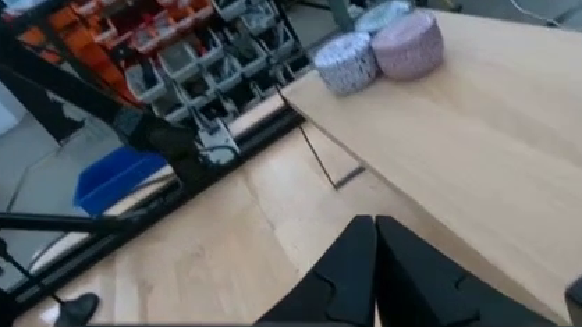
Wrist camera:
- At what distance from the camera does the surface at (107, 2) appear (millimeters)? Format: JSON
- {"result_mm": 2120}
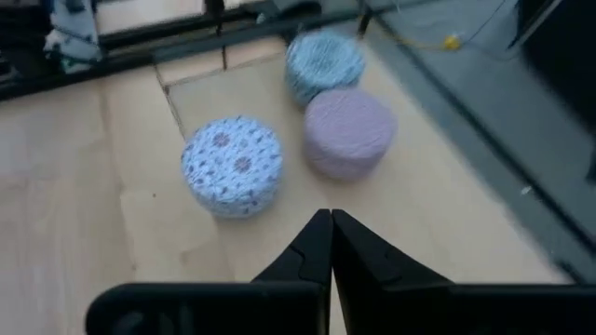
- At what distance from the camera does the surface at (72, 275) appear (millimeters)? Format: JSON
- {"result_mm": 315}
